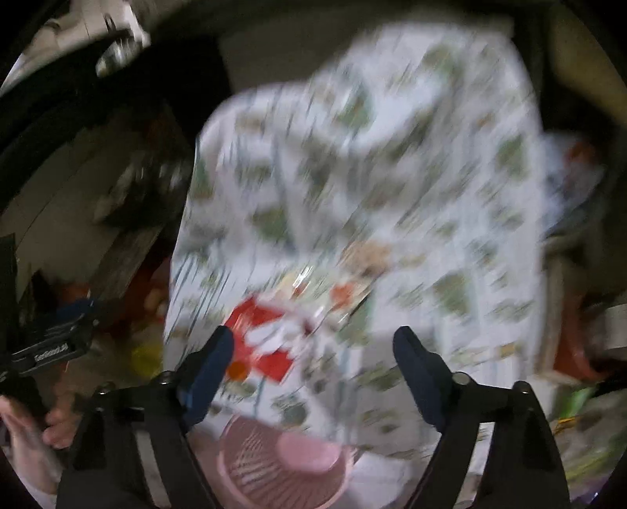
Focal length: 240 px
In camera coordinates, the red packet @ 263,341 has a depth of 288 mm.
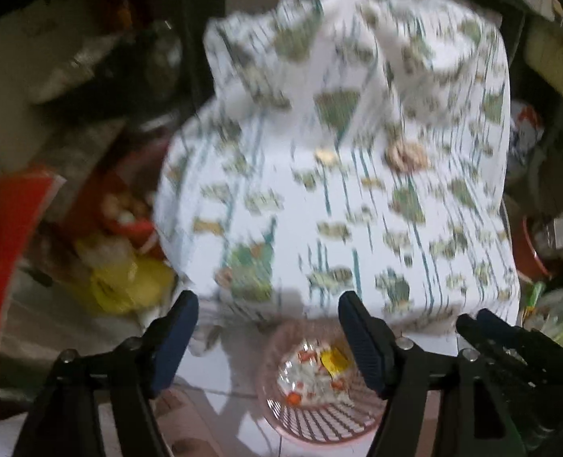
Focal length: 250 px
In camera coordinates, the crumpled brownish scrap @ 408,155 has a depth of 344 mm.
